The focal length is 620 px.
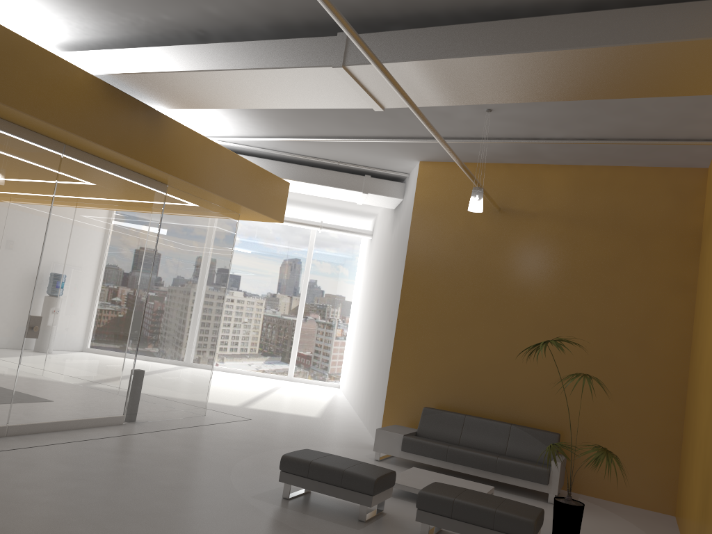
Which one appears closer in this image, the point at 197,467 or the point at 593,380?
the point at 197,467

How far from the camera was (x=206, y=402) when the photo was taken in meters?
9.79

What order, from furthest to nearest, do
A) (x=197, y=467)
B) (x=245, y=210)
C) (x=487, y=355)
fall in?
(x=245, y=210) > (x=487, y=355) > (x=197, y=467)

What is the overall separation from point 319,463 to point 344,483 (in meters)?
0.32

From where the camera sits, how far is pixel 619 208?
8.53m

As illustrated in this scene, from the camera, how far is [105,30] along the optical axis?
671cm

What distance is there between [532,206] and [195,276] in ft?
16.7

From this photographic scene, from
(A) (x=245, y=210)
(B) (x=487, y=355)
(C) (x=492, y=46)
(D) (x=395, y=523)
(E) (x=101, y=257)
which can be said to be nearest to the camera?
(C) (x=492, y=46)

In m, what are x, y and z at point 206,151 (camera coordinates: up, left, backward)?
(1.59, 2.05, -8.45)

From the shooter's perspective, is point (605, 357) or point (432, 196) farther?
point (432, 196)

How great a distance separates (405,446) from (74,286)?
4601mm

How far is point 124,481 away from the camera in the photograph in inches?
225

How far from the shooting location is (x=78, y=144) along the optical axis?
6910 mm

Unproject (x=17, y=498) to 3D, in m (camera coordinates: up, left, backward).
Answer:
(-1.82, 2.66, -4.84)

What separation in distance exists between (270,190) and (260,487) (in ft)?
16.8

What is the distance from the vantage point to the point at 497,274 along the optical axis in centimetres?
907

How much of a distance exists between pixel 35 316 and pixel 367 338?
23.6 feet

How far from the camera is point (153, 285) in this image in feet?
27.8

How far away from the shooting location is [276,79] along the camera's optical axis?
6.10m

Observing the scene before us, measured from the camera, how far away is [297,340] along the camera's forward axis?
684 inches

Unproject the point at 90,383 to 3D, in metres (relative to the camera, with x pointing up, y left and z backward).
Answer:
(-1.45, 3.29, -7.66)

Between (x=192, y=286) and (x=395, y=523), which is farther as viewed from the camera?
(x=192, y=286)

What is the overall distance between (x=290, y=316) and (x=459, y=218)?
897 cm
